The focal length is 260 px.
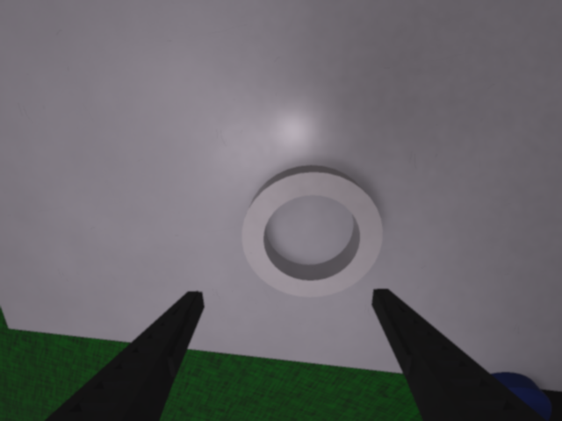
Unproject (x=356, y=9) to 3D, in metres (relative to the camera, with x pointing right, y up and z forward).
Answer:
(0.049, 0.131, 0.171)

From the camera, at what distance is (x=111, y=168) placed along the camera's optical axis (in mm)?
217

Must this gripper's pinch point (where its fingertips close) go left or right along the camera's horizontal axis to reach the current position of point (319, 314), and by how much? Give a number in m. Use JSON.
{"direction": "right", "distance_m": 0.036}

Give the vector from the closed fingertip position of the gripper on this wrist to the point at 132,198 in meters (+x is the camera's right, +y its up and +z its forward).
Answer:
(-0.130, 0.044, 0.123)

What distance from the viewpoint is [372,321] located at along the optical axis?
0.875 feet

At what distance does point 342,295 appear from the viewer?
256 mm

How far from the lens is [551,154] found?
0.658ft

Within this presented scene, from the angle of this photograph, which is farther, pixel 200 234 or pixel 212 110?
pixel 200 234

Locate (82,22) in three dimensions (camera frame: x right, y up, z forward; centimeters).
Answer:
(-13.5, 12.8, 17.9)

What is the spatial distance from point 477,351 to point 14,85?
1.566ft

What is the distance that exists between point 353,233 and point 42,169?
26.6 cm

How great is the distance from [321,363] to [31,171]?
0.332m

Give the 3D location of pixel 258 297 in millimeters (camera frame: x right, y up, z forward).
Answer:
(-22, -86, 261)

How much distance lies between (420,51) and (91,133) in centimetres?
24.9

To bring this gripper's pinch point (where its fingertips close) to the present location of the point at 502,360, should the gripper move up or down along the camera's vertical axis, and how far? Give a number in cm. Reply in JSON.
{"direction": "down", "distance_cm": 12.6}

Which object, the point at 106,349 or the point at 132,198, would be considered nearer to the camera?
the point at 132,198

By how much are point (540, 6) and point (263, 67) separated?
18.0cm

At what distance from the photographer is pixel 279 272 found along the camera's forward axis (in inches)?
8.67

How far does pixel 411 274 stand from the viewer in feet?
0.803

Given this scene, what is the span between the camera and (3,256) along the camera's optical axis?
25.3 centimetres

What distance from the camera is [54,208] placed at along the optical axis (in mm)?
232

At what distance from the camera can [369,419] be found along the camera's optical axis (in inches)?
12.79

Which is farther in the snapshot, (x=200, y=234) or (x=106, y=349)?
(x=106, y=349)

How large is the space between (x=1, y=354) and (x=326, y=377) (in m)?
0.376

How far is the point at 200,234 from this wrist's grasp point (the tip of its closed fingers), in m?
0.154
